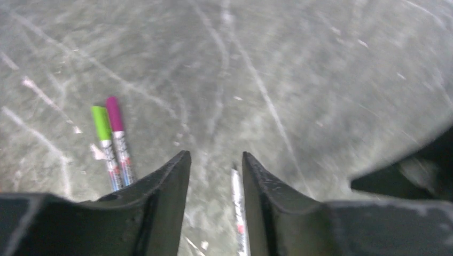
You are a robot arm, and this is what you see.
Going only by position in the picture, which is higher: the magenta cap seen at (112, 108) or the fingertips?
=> The magenta cap seen at (112, 108)
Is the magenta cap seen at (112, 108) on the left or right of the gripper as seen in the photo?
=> Left
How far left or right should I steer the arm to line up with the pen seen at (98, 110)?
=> Left: 0.142 metres
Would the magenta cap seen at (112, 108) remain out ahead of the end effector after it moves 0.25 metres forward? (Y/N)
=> N
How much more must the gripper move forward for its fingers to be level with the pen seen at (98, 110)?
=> 0.102 metres
